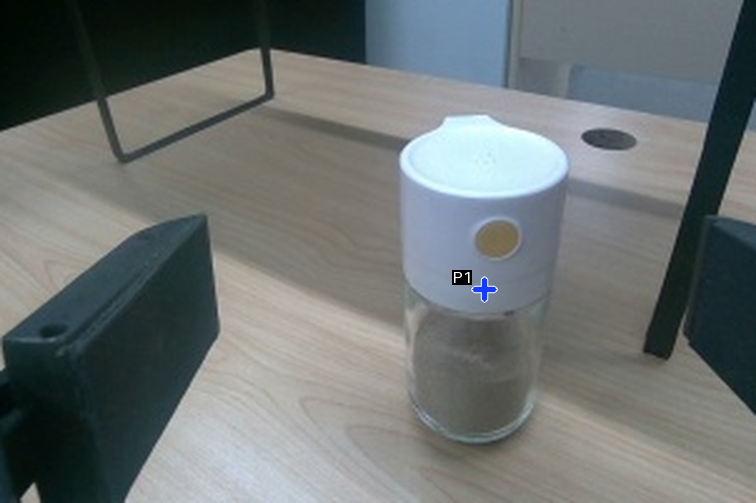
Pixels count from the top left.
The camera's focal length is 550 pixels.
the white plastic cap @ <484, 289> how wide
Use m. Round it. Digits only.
0.07
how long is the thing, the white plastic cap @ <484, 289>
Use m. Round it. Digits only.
0.10
